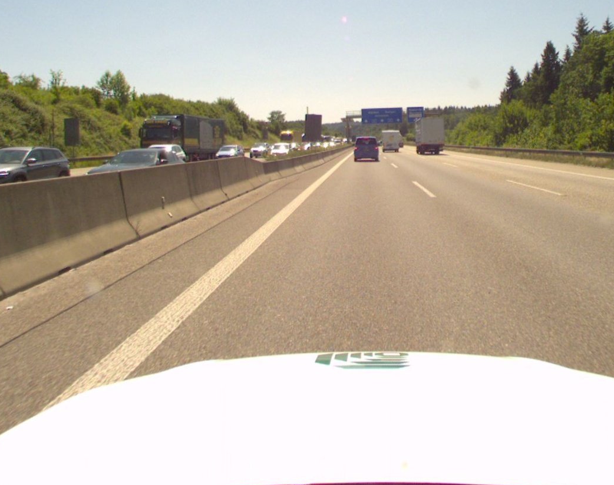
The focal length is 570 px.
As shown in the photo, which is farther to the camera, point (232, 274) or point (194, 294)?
point (232, 274)

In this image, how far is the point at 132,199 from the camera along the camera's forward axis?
32.8ft

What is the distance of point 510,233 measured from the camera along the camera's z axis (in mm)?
9354

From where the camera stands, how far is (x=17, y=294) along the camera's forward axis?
6430 millimetres

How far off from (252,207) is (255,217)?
6.65ft

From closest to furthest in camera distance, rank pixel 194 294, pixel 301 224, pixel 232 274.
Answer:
1. pixel 194 294
2. pixel 232 274
3. pixel 301 224

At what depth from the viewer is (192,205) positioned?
13.0m

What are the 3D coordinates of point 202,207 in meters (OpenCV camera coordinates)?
(-2.35, -0.86, 13.43)

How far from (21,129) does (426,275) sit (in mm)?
43633

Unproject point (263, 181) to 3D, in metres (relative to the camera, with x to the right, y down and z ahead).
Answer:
(-1.54, -2.24, 20.98)

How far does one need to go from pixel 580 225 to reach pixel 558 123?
43563 millimetres

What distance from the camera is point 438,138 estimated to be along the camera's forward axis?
2327 inches

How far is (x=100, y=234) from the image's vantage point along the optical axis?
8.67m

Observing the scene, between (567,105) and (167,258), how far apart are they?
4843cm

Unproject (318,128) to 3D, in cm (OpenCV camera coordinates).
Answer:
(95, -848, 4220)

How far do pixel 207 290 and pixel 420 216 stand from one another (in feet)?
20.7

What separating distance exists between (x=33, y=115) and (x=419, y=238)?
45.1m

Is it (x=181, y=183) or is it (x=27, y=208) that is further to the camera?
(x=181, y=183)

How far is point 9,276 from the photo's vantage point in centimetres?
654

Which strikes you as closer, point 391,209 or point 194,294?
point 194,294

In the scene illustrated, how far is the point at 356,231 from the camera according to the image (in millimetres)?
9884

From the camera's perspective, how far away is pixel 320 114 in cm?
4207

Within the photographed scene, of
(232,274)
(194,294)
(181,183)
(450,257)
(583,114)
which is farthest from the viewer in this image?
(583,114)
